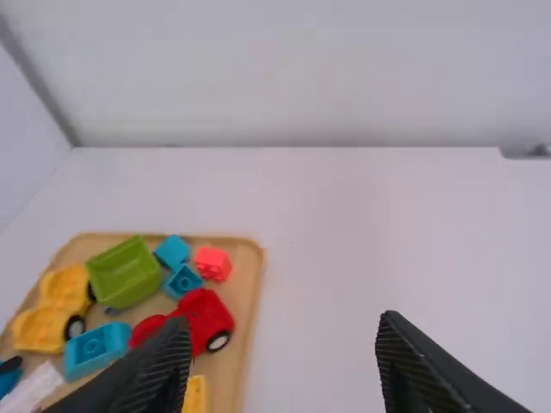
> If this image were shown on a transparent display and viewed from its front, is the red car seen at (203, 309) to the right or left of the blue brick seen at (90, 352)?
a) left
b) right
b) right
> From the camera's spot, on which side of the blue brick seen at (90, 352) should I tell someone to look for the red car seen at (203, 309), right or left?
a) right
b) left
a) right
